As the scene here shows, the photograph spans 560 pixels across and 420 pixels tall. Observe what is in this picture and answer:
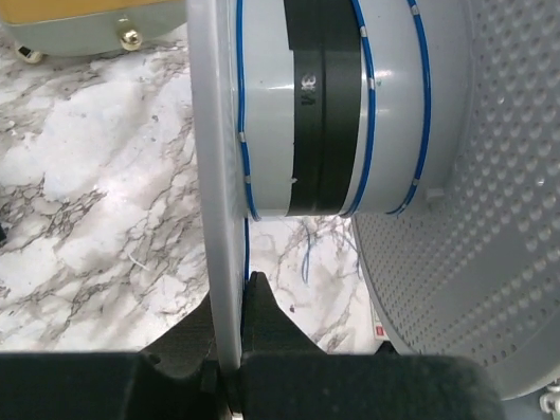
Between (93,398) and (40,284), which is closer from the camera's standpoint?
(93,398)

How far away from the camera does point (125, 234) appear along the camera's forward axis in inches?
16.28

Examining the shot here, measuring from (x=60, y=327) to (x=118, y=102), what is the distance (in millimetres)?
235

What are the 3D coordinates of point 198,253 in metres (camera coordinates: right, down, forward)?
(-0.090, 0.048, 0.455)

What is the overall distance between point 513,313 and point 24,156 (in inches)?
16.11

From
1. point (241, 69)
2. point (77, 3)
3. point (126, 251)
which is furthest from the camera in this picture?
point (126, 251)

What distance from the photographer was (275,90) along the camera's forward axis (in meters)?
0.107

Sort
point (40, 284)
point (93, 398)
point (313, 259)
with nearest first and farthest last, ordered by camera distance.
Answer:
point (93, 398), point (40, 284), point (313, 259)

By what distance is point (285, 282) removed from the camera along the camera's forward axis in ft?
1.689

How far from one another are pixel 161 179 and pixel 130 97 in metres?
0.094

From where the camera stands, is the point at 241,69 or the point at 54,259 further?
the point at 54,259

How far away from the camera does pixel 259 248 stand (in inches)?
19.81

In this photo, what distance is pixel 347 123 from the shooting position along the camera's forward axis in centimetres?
11.0

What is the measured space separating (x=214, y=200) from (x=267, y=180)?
5.1 cm

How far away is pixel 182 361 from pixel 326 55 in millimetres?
81

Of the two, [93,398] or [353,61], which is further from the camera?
[353,61]

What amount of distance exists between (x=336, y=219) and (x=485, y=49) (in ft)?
1.581

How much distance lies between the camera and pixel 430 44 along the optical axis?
0.112 meters

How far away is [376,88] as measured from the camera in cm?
11.0

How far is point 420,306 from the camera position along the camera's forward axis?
0.449 ft

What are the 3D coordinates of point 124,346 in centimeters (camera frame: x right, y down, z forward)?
(-15.2, 13.3, 39.1)

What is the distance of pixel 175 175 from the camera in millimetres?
459

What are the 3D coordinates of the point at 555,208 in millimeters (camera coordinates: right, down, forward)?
(57, 0, 87)
